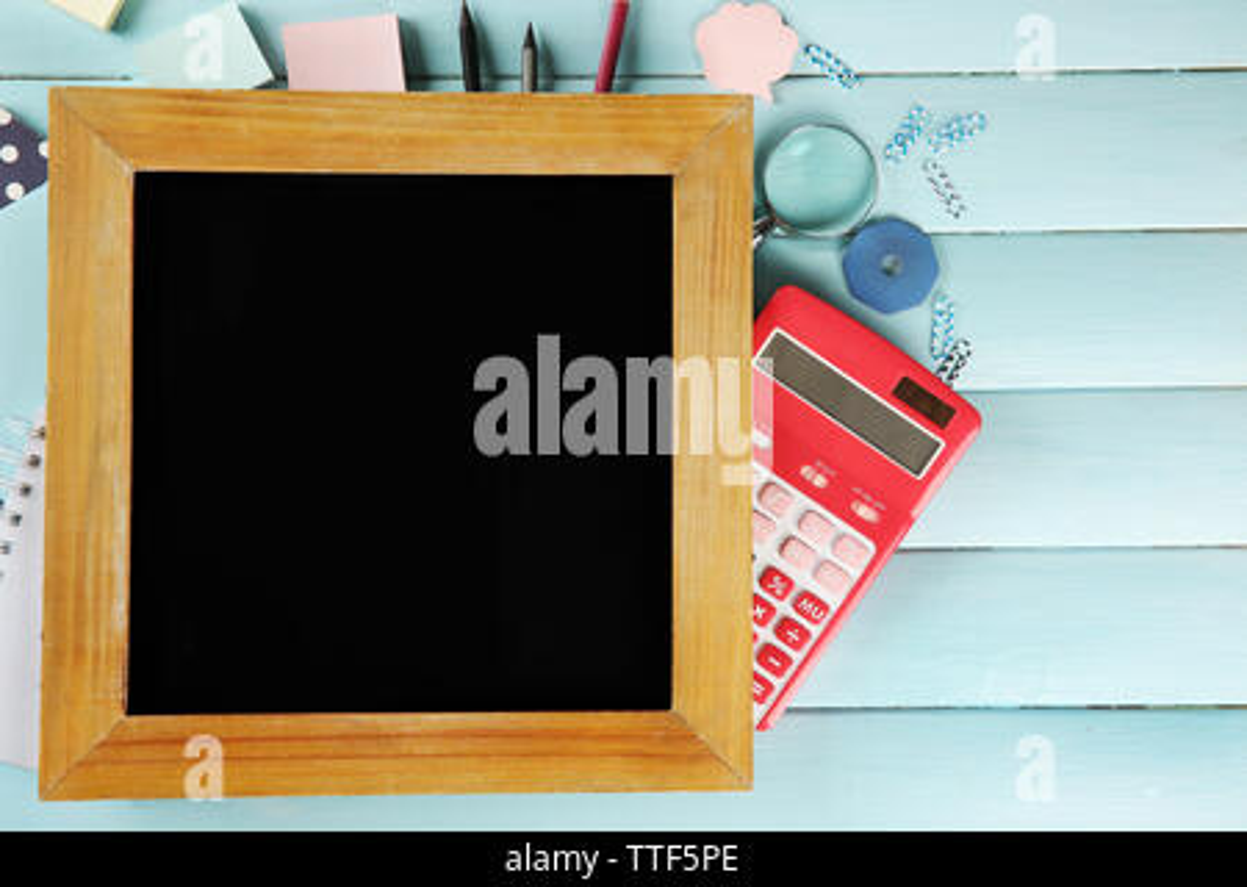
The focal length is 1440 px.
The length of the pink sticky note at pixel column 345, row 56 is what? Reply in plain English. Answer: Tip to tip, the pink sticky note at pixel column 345, row 56 measures about 63mm.
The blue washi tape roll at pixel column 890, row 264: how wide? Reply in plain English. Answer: The real-world width of the blue washi tape roll at pixel column 890, row 264 is close to 51mm.
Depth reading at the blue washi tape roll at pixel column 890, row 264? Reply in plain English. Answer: From the lens, the blue washi tape roll at pixel column 890, row 264 is about 805mm away.
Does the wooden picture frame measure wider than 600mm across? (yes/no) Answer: no
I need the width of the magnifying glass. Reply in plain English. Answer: The breadth of the magnifying glass is about 63mm.
